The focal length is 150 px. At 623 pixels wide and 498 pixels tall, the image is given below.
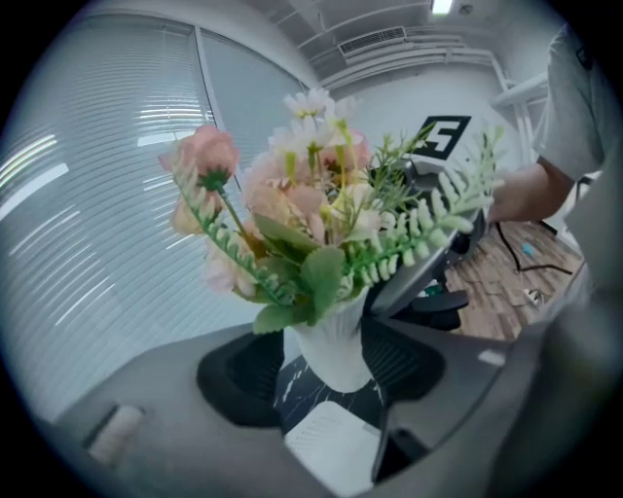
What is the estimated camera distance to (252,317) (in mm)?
492

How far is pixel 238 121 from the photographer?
1.600ft

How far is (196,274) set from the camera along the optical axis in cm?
34.8

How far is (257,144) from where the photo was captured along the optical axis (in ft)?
1.89

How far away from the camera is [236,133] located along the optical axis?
1.575 ft

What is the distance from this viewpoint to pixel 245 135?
0.52m

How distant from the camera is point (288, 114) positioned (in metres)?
0.81

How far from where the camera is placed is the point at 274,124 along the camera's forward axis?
0.68 meters

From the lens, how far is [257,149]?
0.58 meters
